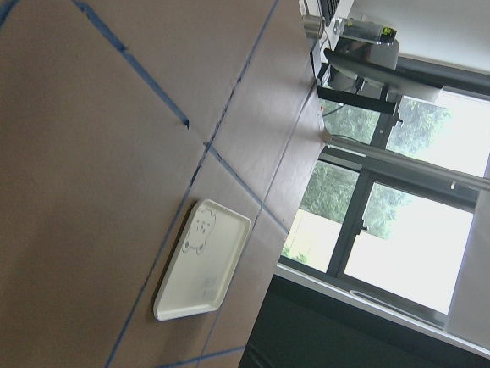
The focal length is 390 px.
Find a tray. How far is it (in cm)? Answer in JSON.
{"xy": [198, 276], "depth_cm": 81.3}
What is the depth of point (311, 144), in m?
1.367
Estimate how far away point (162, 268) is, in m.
0.671
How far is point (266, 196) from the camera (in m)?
1.071
